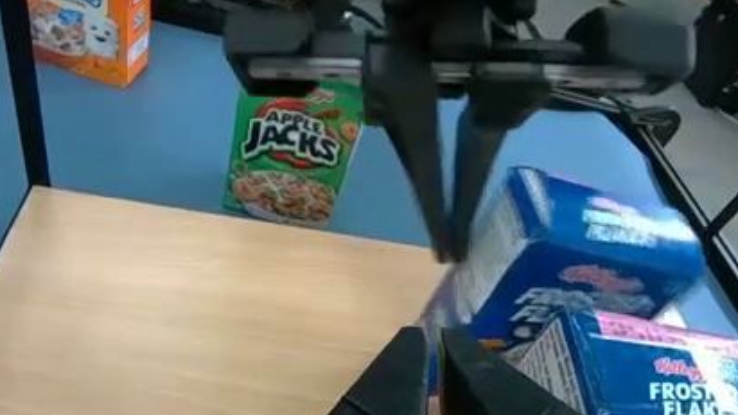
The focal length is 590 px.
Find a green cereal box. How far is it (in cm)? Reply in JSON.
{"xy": [297, 133], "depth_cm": 35.0}
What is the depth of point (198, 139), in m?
0.432
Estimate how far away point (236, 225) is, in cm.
32.6
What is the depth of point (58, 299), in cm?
26.3
